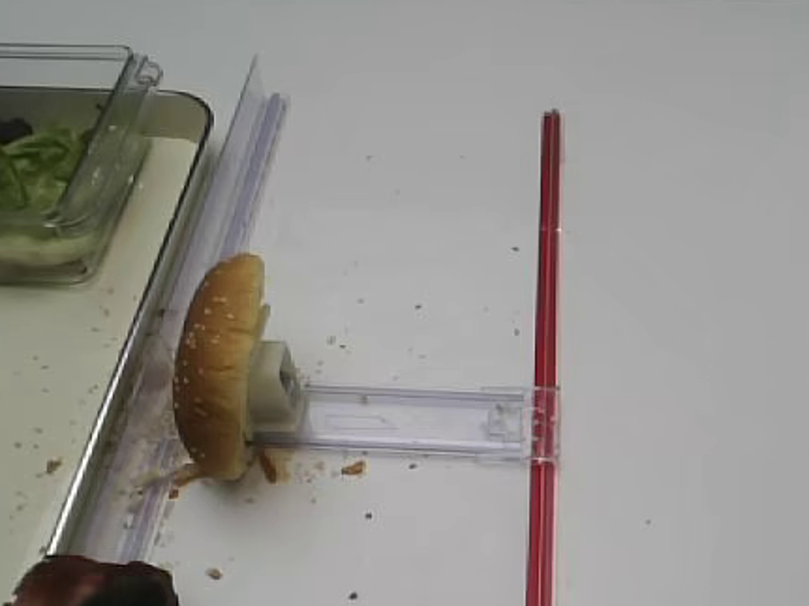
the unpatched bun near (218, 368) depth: 34cm
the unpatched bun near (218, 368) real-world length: 9cm
